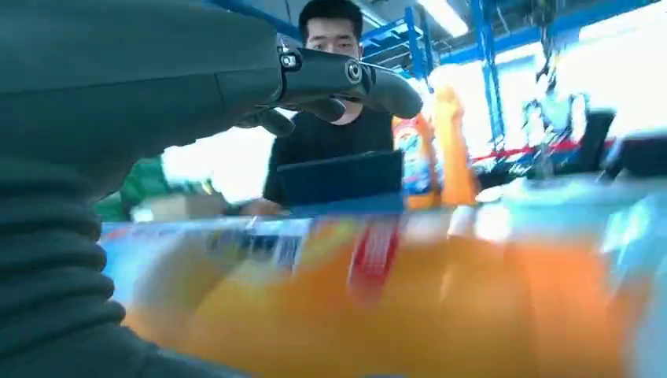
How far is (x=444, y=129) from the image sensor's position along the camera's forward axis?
754mm

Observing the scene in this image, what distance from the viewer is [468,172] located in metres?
0.73

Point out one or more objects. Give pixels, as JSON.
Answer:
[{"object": "bottle", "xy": [393, 315]}]
